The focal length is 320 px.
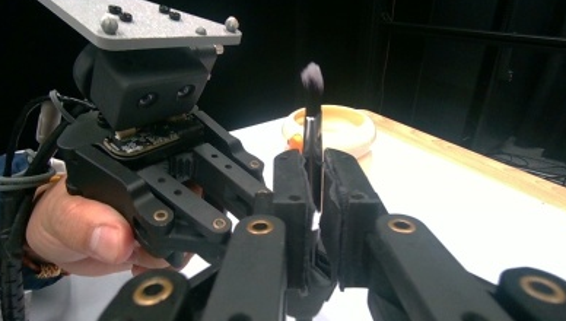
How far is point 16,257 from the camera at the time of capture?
0.597ft

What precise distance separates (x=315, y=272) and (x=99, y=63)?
0.123 m

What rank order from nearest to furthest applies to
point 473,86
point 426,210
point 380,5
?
point 426,210, point 380,5, point 473,86

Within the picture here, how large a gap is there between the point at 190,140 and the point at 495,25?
5.132 ft

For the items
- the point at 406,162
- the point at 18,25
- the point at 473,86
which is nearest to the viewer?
the point at 406,162

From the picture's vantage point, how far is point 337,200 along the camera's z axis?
0.083 m

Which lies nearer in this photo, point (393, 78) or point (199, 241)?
point (199, 241)

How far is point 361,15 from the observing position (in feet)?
4.081

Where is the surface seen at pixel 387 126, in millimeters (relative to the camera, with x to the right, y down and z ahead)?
(207, -68, 627)

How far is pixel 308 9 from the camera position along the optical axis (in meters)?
1.050

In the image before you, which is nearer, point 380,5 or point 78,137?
point 78,137

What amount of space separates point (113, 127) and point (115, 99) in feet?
0.052

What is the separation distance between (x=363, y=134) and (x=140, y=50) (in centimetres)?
23.1

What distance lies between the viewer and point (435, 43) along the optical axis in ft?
4.543

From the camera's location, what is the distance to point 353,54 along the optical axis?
4.264ft

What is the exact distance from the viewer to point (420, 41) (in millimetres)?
1377

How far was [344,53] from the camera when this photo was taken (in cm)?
125.9

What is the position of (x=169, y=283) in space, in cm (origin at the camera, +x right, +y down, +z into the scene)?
(-2.0, 2.2, 5.7)

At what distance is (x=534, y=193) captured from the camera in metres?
0.418

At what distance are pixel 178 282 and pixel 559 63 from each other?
2212 millimetres

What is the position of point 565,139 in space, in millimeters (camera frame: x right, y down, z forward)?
(1538, -115, 1700)

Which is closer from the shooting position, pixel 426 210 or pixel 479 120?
pixel 426 210

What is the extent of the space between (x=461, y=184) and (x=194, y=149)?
0.365 metres
